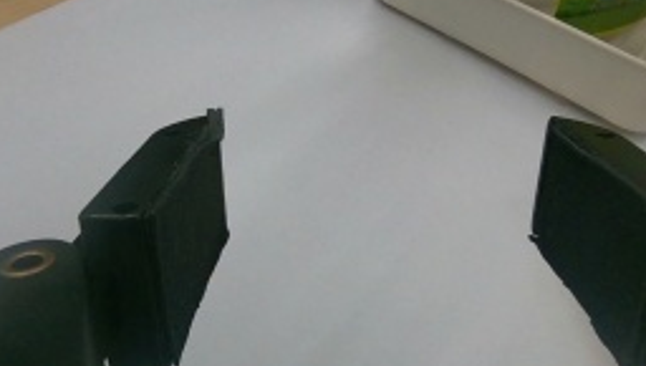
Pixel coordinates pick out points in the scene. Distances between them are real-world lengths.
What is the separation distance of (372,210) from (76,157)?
153mm

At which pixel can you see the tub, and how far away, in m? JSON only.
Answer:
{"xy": [571, 51], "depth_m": 0.301}

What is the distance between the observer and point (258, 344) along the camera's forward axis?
228 millimetres

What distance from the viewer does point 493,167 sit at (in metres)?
0.298

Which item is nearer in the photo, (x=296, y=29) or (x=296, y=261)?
(x=296, y=261)

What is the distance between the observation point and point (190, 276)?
0.290ft

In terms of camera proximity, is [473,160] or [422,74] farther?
[422,74]

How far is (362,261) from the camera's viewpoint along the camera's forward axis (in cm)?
25.6

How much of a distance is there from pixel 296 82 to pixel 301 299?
145mm

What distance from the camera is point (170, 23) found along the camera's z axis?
0.361 meters

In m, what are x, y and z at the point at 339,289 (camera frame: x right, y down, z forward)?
(0.008, 0.047, 0.246)

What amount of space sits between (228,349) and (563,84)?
240 millimetres

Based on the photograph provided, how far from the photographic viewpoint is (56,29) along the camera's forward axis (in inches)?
13.84

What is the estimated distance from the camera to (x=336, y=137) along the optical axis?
0.306 m

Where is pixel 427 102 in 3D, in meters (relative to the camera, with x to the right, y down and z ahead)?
(0.063, -0.049, 0.328)

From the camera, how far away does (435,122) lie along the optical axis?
318mm

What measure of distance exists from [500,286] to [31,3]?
1.183 feet

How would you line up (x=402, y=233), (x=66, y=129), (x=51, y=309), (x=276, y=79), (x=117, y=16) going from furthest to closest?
(x=117, y=16)
(x=276, y=79)
(x=66, y=129)
(x=402, y=233)
(x=51, y=309)
